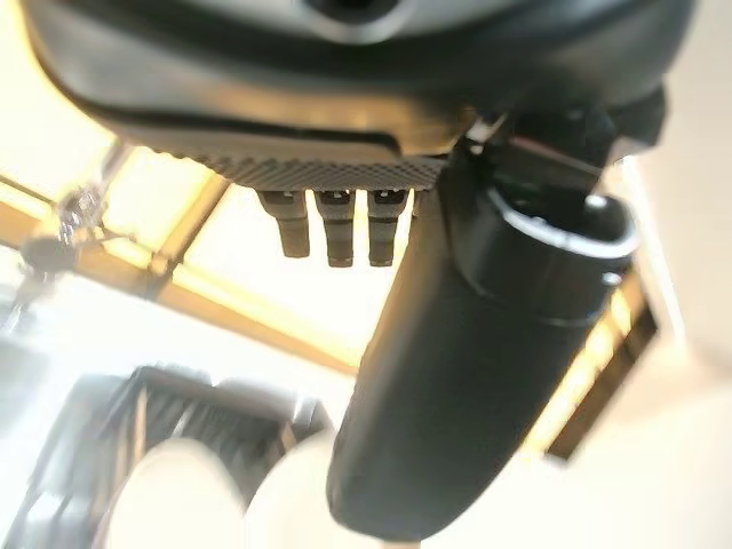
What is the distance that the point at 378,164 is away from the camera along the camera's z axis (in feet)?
0.21

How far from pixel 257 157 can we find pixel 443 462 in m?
0.07

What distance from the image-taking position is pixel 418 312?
0.07 meters

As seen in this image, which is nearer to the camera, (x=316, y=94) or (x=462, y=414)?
(x=316, y=94)

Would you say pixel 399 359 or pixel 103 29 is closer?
pixel 103 29

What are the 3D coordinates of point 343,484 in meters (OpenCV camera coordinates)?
(-0.011, 0.055, 0.100)

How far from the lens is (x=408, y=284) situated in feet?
0.23

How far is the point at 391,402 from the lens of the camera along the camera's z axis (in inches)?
2.99

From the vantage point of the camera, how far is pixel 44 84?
398mm

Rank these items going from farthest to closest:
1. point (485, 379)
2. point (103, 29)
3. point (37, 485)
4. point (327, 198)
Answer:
point (37, 485) → point (327, 198) → point (485, 379) → point (103, 29)

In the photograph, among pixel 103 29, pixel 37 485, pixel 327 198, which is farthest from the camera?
pixel 37 485

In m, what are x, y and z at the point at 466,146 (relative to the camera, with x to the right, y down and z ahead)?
(0.014, -0.023, 0.056)

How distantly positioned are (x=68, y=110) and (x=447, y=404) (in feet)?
1.89

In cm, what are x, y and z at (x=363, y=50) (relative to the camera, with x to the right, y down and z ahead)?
(-0.2, -2.8, 4.0)

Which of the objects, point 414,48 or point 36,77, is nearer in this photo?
point 414,48

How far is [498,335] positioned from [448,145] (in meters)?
0.03

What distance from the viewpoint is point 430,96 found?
0.04 metres

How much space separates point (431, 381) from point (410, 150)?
0.143 feet

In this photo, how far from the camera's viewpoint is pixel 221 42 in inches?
1.54

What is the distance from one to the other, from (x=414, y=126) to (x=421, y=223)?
0.066 feet

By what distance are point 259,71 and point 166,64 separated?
1.1 cm

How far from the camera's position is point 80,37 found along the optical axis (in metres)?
0.04

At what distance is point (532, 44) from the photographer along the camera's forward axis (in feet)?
0.13
